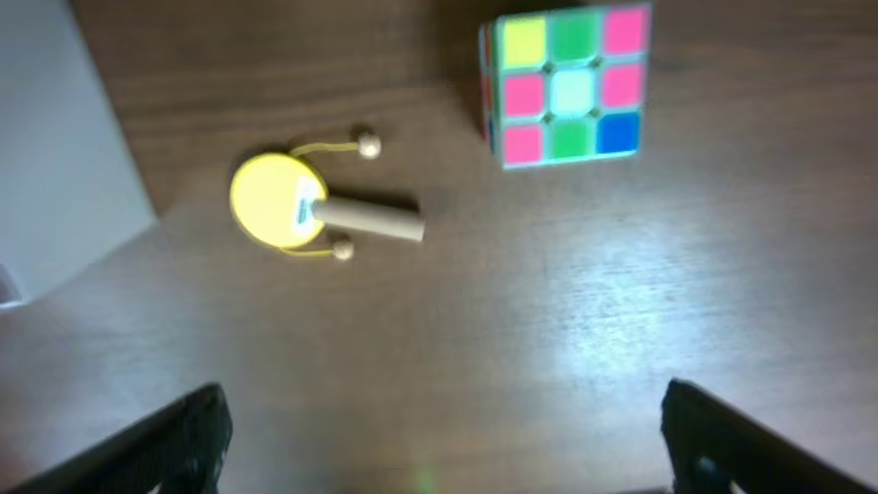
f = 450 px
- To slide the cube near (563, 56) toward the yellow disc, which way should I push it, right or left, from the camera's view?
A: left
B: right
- A
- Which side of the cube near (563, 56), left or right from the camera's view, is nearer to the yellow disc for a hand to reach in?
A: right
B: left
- B
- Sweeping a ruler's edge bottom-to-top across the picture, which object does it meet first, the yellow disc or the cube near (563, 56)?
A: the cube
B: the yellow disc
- B
